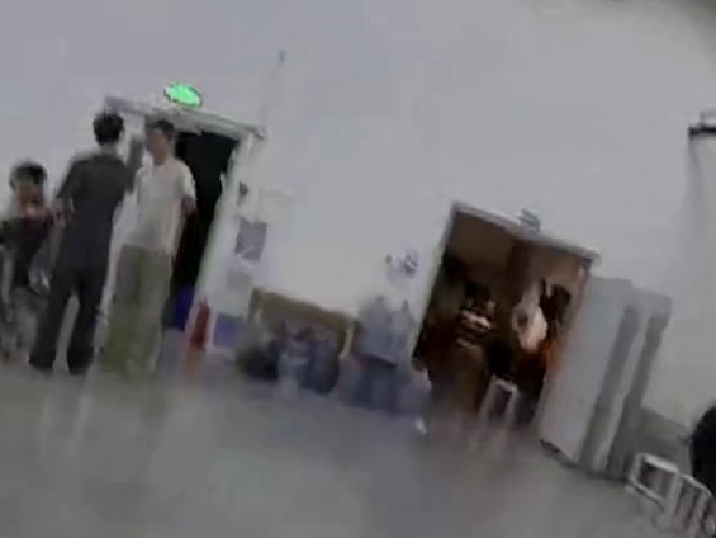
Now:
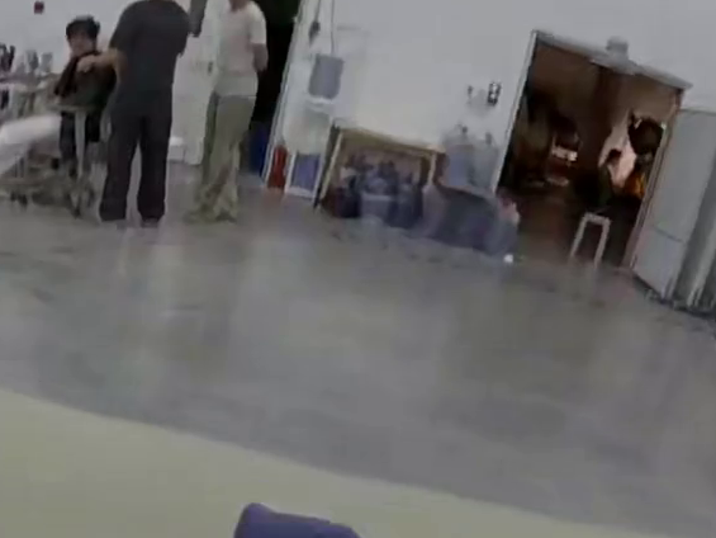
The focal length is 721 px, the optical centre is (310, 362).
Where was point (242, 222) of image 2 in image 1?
[164, 379]
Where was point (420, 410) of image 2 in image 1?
out of view
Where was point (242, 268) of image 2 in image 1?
[163, 423]
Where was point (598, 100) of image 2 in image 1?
[511, 270]
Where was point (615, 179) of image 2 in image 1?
[525, 345]
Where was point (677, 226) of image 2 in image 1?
[583, 392]
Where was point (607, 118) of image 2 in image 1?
[519, 286]
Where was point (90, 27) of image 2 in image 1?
[36, 174]
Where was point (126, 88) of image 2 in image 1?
[67, 238]
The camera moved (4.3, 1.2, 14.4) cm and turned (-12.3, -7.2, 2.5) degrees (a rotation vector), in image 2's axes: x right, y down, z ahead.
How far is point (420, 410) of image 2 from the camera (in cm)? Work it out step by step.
Match in image 1: out of view, so can't triangulate
Estimated depth ≈ 278.0 cm
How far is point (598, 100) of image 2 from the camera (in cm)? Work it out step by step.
Match in image 1: (511, 270)
Lens distortion: too large to triangulate
Estimated depth ≈ 658.2 cm
